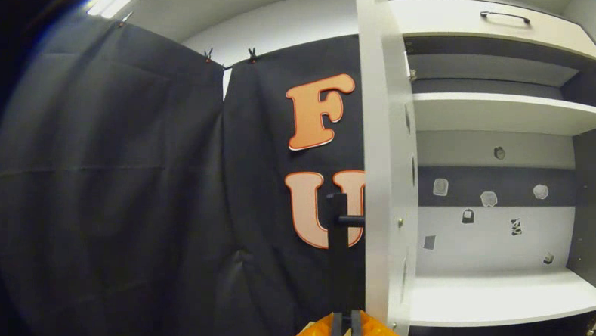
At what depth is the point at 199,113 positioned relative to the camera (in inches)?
31.12

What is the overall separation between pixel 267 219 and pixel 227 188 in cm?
19.2

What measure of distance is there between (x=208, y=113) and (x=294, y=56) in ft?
1.22

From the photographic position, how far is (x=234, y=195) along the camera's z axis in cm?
76.6

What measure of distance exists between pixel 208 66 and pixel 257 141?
1.567 feet

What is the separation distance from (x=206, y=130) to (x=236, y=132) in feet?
0.42

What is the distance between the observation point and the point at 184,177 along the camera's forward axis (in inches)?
28.02

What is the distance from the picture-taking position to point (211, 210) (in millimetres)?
740

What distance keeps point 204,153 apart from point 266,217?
12.84 inches

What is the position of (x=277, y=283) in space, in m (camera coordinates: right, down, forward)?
(-0.080, 0.411, 0.690)

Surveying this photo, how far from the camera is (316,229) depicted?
0.61m

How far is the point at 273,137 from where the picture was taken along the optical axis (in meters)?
0.68

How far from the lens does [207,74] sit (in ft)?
2.77

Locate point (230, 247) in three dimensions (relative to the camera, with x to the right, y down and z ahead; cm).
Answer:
(-23.5, 28.4, 74.1)

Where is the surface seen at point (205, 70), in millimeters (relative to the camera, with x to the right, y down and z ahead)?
(-381, -442, 840)

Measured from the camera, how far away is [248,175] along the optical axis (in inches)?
28.81

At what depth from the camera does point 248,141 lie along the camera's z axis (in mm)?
731

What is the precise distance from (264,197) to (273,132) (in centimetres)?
21.1
